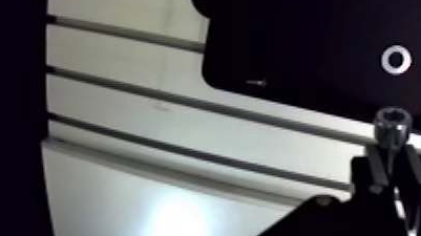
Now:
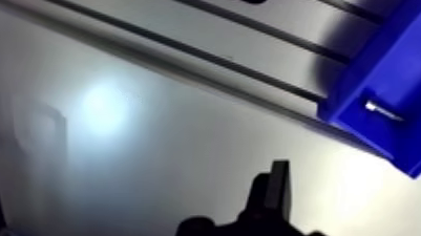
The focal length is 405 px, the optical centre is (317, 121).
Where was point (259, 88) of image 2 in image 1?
hidden
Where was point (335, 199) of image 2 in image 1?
out of view
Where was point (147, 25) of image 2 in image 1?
[287, 166]
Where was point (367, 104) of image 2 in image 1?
out of view
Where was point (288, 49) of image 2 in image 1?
out of view
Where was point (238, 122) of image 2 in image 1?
out of view
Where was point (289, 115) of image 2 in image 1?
out of view
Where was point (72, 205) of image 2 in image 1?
out of view
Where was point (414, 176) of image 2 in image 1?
out of view
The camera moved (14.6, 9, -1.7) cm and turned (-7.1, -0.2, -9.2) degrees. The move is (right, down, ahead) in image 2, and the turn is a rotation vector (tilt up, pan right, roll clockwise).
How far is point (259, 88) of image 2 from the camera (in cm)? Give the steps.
Same point in image 1: hidden, so can't triangulate
Depth: about 41.2 cm
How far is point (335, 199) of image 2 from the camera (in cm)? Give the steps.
Same point in image 1: out of view, so can't triangulate
Depth: about 46.6 cm
